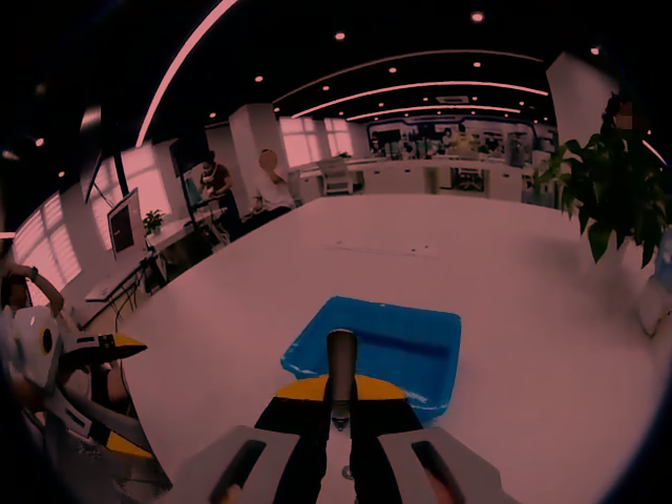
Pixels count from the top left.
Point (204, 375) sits 261 mm from the camera.
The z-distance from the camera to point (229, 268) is 594 mm.
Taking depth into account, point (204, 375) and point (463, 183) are 5082 mm apart.
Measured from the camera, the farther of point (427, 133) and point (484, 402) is point (427, 133).
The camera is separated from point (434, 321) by 236 mm.
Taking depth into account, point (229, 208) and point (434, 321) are 2626 mm apart.
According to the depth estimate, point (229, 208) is 2322 mm from the camera.
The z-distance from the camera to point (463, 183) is 3967 mm.
